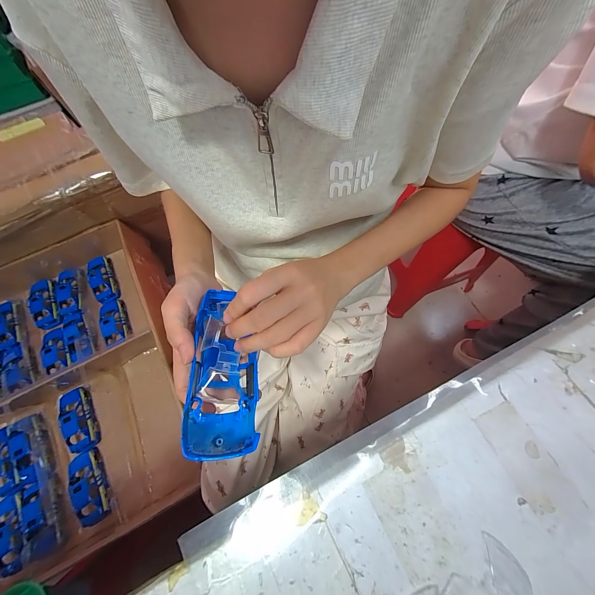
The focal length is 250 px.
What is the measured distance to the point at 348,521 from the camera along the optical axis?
204mm

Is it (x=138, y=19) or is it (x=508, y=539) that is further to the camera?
(x=508, y=539)

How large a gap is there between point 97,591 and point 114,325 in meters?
0.482

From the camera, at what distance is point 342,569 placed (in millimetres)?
193

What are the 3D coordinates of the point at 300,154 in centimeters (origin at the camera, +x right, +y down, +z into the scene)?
(0.2, -12.2, 21.5)

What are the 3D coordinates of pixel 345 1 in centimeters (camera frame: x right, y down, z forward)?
(2.3, -14.3, 12.2)

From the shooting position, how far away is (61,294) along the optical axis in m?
0.627

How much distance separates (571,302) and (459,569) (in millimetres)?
522

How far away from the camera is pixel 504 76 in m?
0.179

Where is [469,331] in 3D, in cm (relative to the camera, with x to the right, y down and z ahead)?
(66.4, 13.2, 97.5)

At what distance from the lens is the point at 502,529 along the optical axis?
7.81 inches

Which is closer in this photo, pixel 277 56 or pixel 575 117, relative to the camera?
pixel 277 56

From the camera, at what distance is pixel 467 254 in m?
0.673

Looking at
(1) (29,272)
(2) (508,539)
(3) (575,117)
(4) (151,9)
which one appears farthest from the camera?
(1) (29,272)

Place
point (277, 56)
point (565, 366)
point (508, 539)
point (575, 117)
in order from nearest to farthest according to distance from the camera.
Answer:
point (277, 56)
point (508, 539)
point (565, 366)
point (575, 117)

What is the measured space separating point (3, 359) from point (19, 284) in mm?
184

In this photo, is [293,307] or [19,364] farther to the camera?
[19,364]

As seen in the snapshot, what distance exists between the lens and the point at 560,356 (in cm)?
23.9

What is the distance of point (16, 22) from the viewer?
6.73 inches

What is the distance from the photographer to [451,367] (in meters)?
0.925

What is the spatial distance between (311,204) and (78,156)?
0.573 meters

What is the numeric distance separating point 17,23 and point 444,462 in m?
0.456

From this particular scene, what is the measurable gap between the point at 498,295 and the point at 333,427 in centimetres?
96.3
